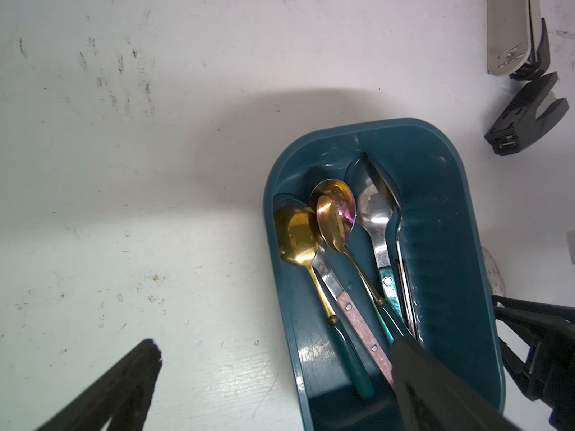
[request] Could you estimate how far point (377,95) is from the camera?
[reply] Approx. 25.5 cm
[request] What's the z-distance of point (295,407) from the camera?
[reply] Approx. 21.8 cm
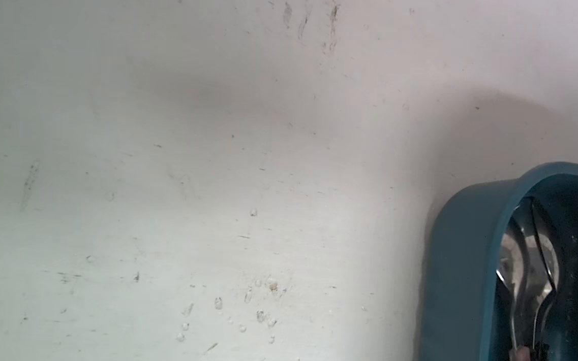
[request] Could you estimate how far point (140,268) is from the camera?
[reply] Approx. 16.7 cm
[request] What's the z-distance of point (503,286) from the camera?
[reply] Approx. 20.8 cm
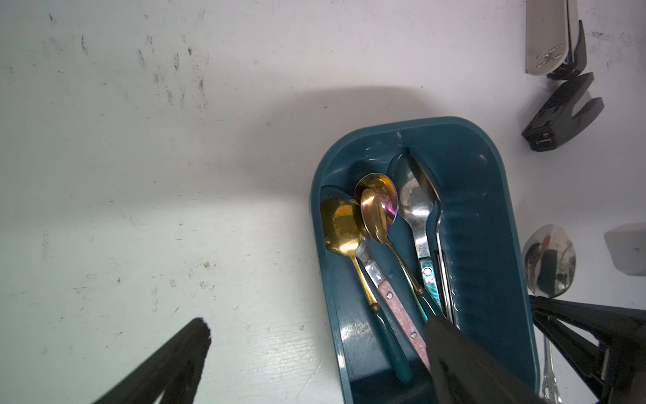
[request] Could you estimate how far point (396,303) is from the camera?
[reply] Approx. 21.4 cm
[request] What's the z-distance of point (178,307) from the camera?
[reply] Approx. 18.2 cm
